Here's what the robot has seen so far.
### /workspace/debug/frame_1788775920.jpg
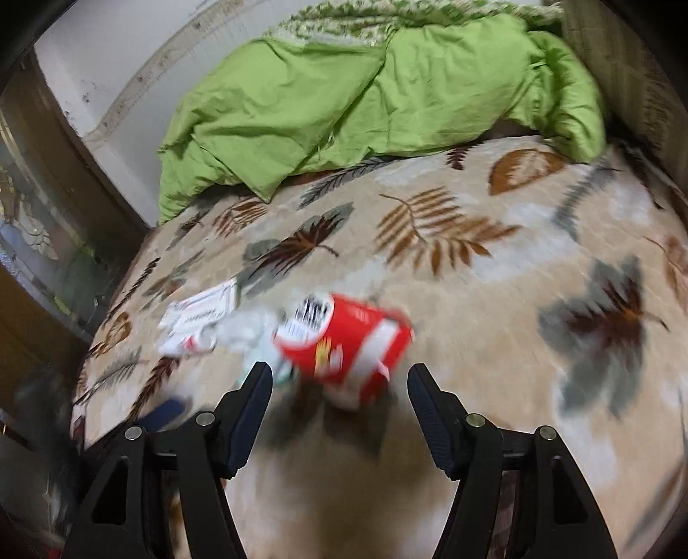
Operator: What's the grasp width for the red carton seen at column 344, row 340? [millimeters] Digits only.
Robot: 90
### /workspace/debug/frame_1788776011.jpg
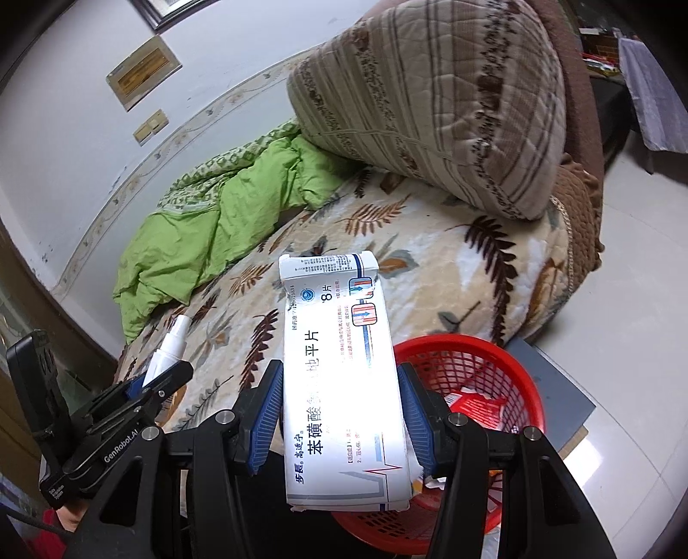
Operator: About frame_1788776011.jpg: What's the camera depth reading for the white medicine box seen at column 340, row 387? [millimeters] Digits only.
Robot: 105
